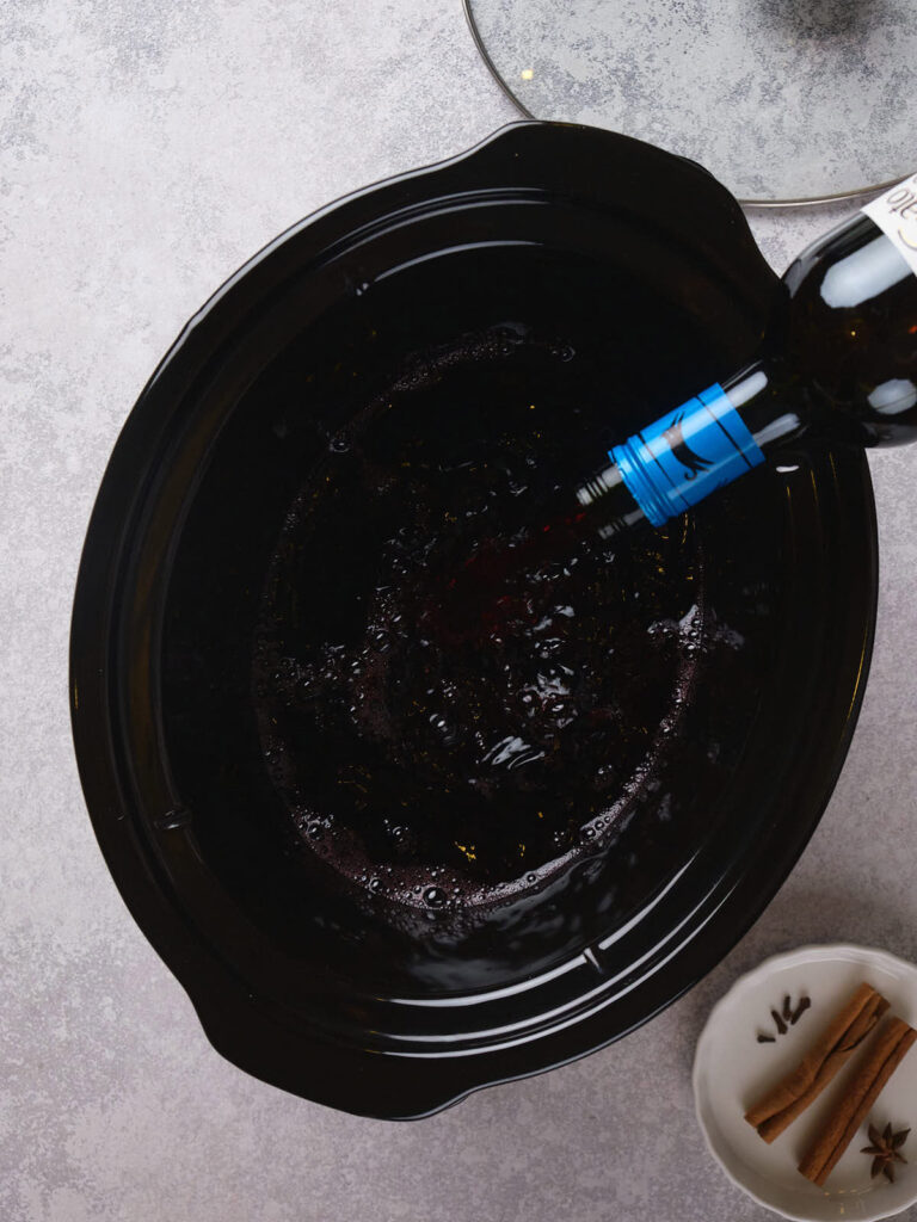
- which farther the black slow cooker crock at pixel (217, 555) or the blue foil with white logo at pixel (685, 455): the black slow cooker crock
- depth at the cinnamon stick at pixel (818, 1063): 21.9 inches
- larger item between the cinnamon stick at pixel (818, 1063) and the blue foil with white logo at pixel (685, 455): the cinnamon stick
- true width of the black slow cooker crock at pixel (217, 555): 11.0 inches
